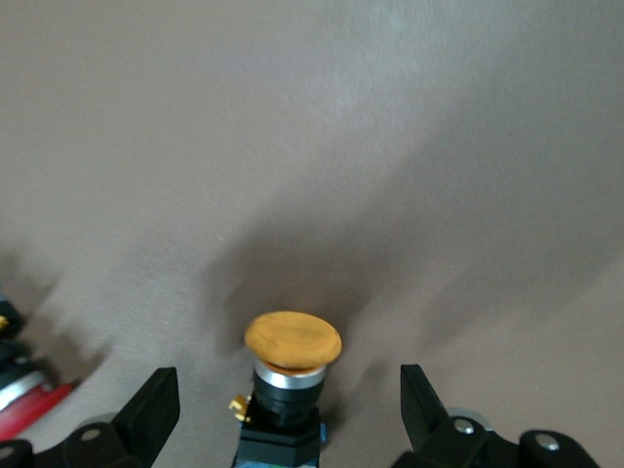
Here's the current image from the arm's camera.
Input: please estimate depth for the point at <493, 104>
Use millimetres. Answer in a sentence.
Output: It's about 154 millimeters away.
Input: please estimate depth for the point at <324, 368>
Use millimetres. Answer in a sentence.
Output: It's about 146 millimeters away.
Input: please estimate depth for the point at <395, 429>
Use millimetres. Answer in a sentence.
Output: It's about 178 millimeters away.
Input: please estimate depth for the point at <347, 215>
Use millimetres. Answer in a sentence.
Output: It's about 163 millimeters away.
